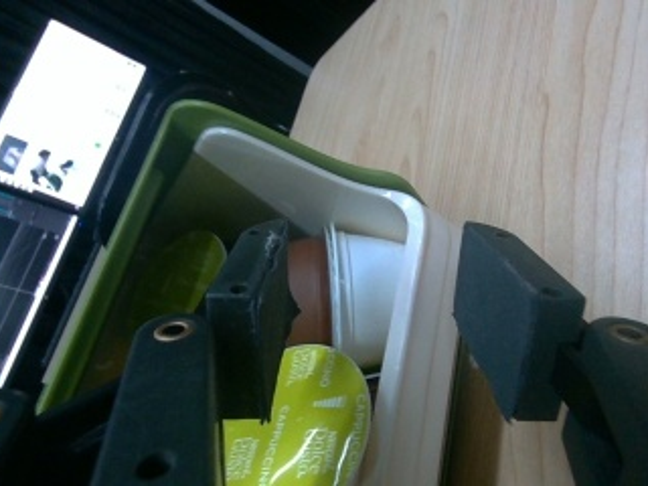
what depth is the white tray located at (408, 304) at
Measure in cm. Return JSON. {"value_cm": 11.3}
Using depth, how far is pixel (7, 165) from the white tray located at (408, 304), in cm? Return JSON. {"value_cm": 162.6}
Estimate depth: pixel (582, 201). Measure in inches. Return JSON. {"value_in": 5.9}
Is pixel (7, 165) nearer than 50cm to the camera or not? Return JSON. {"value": false}
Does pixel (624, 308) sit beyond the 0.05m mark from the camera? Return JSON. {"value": true}
